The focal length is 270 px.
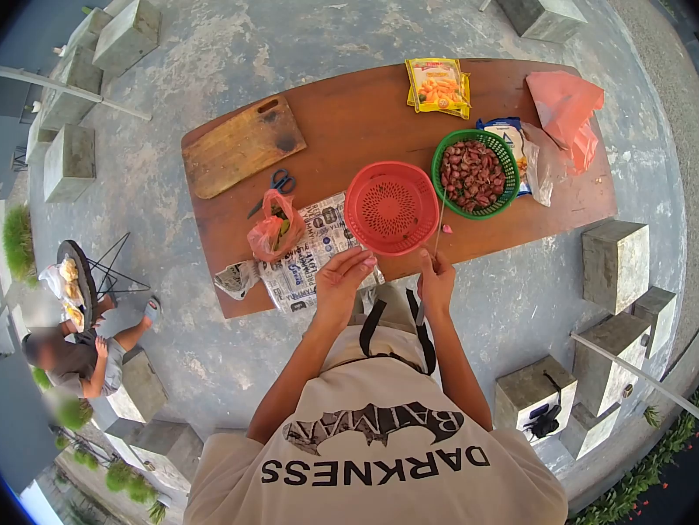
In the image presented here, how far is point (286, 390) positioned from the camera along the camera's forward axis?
1.332 feet

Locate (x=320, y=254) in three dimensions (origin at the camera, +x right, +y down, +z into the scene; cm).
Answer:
(-7.3, -2.0, 68.3)

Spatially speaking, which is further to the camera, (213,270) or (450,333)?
(213,270)

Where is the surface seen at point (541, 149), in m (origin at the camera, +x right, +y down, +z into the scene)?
(0.554, -0.324, 0.578)

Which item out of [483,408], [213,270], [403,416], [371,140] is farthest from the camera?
[213,270]

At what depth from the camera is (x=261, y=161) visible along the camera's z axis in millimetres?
666

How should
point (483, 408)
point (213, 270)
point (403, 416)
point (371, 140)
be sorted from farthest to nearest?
point (213, 270) > point (371, 140) > point (483, 408) > point (403, 416)

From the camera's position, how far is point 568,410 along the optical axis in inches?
49.14

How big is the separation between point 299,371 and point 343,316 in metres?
0.121

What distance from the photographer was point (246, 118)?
642 millimetres

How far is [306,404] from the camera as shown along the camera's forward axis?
33.1 centimetres

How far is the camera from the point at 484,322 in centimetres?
152.4

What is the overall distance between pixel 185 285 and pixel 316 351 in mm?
1537

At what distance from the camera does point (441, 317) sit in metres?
0.446

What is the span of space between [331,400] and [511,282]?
1532mm

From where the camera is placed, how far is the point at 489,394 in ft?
5.619

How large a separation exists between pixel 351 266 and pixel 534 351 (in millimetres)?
1862

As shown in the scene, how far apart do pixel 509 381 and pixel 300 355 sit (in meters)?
1.771

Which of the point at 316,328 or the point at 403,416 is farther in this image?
the point at 316,328

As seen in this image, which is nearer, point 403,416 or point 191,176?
point 403,416

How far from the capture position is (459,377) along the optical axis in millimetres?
408

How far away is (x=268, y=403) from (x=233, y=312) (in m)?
0.435

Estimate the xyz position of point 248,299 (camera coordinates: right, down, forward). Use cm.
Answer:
(-29.9, 11.0, 74.9)
